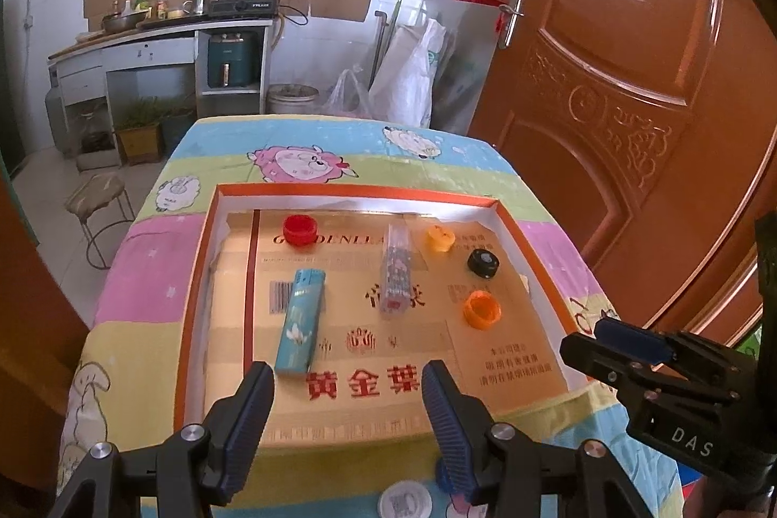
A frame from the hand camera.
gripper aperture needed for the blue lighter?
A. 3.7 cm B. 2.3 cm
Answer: B
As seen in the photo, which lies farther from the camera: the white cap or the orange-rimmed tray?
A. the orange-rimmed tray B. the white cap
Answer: A
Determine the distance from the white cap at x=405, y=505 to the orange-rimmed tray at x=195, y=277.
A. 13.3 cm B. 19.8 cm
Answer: B
